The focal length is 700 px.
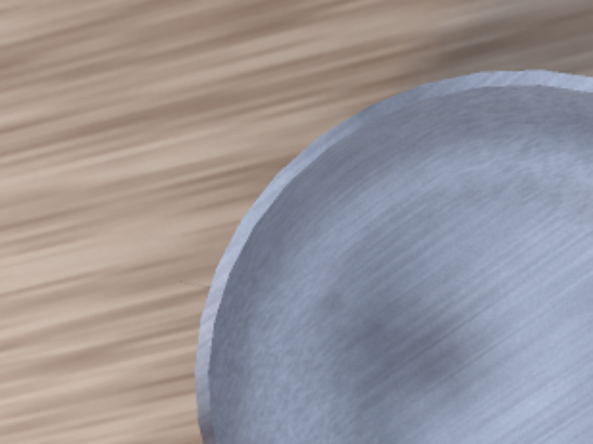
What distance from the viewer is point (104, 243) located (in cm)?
18.7

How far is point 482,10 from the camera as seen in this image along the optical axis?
16.3 centimetres

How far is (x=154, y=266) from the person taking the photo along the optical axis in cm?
18.6

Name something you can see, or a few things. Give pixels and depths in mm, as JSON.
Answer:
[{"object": "bowl", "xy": [518, 362], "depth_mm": 175}]

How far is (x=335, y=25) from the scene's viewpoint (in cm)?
16.8

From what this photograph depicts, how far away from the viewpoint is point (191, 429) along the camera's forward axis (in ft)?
0.64

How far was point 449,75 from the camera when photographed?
167 millimetres

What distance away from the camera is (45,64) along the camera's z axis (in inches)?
7.07

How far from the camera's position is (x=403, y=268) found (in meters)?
0.17
